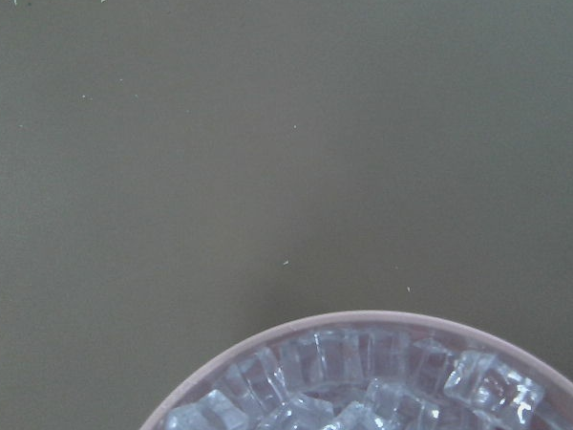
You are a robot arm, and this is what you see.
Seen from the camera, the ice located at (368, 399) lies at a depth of 18 cm.
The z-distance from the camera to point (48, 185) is 27 cm.
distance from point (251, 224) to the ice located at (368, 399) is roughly 12 cm
